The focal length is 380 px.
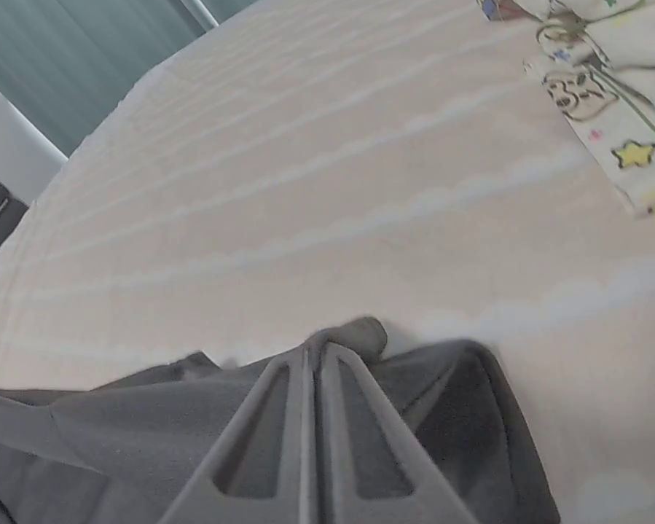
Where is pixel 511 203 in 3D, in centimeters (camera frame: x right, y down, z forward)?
(9.6, -2.7, 18.6)

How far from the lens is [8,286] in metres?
0.582

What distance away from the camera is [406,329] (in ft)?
0.605

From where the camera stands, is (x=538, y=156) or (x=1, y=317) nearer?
(x=538, y=156)

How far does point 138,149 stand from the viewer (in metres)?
0.619

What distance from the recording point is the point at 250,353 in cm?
22.7

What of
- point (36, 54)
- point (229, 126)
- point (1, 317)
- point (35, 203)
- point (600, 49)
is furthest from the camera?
point (36, 54)

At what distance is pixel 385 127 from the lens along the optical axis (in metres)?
0.276

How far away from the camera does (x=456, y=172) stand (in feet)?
0.712

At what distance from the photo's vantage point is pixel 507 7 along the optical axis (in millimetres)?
251

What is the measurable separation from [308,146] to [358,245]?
135 millimetres

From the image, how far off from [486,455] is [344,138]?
244mm

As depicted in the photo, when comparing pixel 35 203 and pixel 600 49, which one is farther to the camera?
pixel 35 203

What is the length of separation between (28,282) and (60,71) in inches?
69.37

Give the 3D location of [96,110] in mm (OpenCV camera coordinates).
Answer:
(-1338, -807, 1814)

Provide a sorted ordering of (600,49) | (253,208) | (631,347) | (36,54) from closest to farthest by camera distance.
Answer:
(631,347) → (600,49) → (253,208) → (36,54)

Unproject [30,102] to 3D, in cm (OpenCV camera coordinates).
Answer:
(-184.4, -87.2, 177.0)

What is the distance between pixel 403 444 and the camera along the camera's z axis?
0.226 ft

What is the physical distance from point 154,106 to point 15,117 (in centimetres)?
197.9

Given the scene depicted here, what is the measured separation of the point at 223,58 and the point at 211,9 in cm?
88.8

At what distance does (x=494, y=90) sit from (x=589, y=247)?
0.139 m

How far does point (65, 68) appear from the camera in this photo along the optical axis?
156.8 cm

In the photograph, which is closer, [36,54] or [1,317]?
[1,317]
